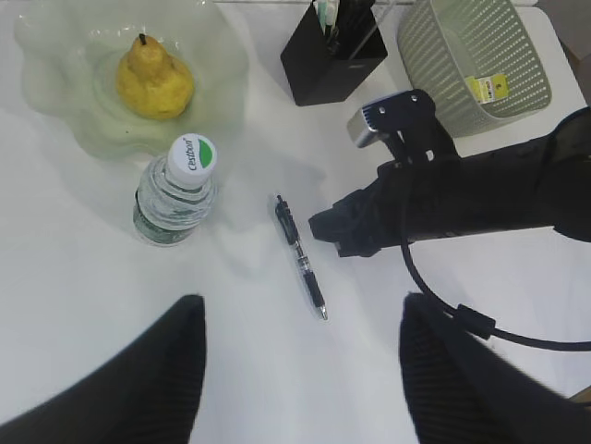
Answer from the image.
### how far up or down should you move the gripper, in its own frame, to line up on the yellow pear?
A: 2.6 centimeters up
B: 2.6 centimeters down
A

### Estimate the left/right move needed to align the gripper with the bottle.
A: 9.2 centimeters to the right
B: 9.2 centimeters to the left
B

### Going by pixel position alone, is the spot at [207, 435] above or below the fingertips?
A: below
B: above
A

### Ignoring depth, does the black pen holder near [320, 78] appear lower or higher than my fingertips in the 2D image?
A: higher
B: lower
A

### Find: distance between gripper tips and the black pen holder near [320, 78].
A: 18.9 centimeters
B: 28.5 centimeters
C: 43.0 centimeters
C

